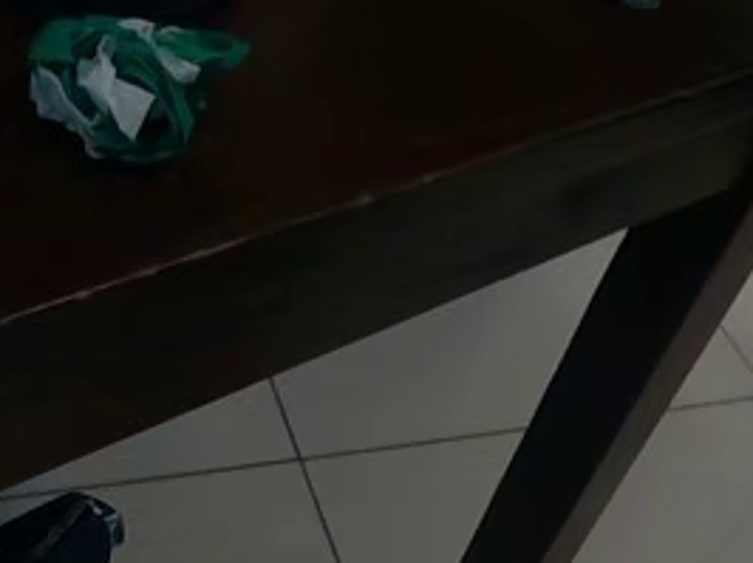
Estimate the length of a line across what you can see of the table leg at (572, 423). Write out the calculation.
True size: about 5.4 cm
Opposite edges: (538, 402), (632, 460)
Apparent size = sqrt((632 - 538)^2 + (460 - 402)^2) = 110 px
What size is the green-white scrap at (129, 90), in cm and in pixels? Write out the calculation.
True size: about 3.9 cm
Opposite edges: (26, 72), (204, 104)
Apparent size = sqrt((204 - 26)^2 + (104 - 72)^2) = 181 px
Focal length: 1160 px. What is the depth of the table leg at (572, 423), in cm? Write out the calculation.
Distance from the camera = focal length * true size / apparent size = 1160 * 5.4 / 110 = 56.9 cm
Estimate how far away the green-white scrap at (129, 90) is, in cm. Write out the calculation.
Distance from the camera = focal length * true size / apparent size = 1160 * 3.9 / 181 = 25.0 cm
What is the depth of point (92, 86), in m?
0.240
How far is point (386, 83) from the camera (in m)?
0.301
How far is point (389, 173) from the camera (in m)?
0.274
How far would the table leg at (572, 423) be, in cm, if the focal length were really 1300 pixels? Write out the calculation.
Distance from the camera = focal length * true size / apparent size = 1300 * 5.4 / 110 = 63.8 cm
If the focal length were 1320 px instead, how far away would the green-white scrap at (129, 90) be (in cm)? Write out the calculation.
Distance from the camera = focal length * true size / apparent size = 1320 * 3.9 / 181 = 28.4 cm
